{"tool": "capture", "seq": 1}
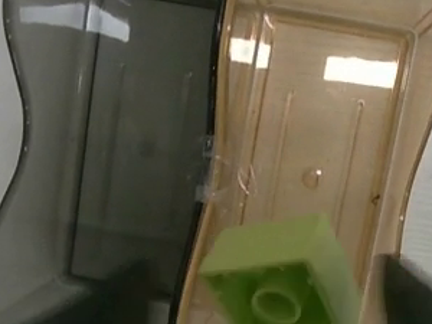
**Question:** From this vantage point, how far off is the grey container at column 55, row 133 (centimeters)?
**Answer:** 27.0

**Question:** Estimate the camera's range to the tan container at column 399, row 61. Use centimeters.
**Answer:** 25.3

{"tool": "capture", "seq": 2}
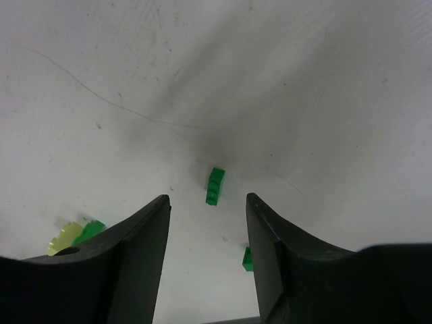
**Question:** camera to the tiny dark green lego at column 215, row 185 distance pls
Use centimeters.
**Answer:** 16.3

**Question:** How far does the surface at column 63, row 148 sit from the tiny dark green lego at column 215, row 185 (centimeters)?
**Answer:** 11.9

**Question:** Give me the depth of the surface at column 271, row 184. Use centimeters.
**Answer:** 16.0

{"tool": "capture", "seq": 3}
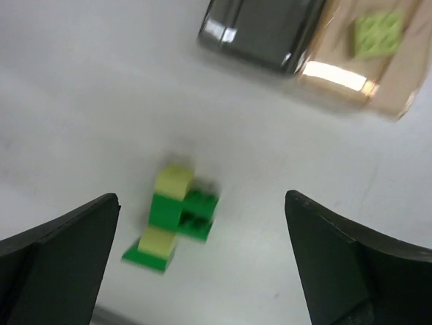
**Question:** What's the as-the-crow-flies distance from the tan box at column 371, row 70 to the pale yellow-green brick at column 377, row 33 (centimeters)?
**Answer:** 3.5

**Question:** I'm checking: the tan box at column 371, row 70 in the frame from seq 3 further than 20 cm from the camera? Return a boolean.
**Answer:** True

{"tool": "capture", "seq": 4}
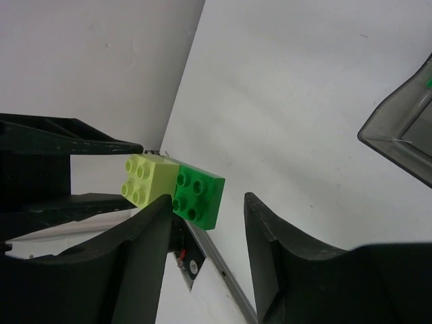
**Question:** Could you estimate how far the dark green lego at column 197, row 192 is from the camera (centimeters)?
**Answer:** 15.5

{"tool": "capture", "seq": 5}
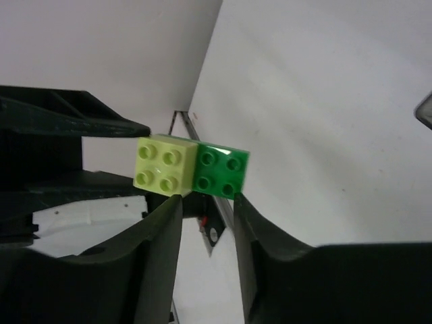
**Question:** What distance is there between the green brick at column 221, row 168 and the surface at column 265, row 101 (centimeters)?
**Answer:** 29.5

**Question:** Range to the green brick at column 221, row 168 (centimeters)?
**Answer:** 16.2

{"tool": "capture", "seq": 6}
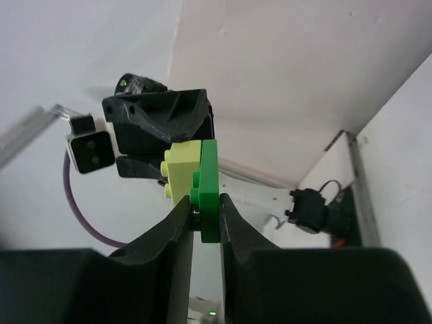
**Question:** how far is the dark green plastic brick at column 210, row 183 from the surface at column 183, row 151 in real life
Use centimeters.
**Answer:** 4.6

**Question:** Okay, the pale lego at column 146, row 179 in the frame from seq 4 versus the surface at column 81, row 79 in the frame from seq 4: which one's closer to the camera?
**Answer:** pale lego at column 146, row 179 in the frame from seq 4

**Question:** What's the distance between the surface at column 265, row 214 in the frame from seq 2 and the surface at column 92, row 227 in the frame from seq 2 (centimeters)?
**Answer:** 20.0

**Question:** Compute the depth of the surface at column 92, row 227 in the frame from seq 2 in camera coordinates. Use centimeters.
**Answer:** 24.8

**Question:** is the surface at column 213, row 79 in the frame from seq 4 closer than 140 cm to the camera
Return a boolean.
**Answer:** True

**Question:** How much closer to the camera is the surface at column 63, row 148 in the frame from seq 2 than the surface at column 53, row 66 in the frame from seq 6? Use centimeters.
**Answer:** 68.1

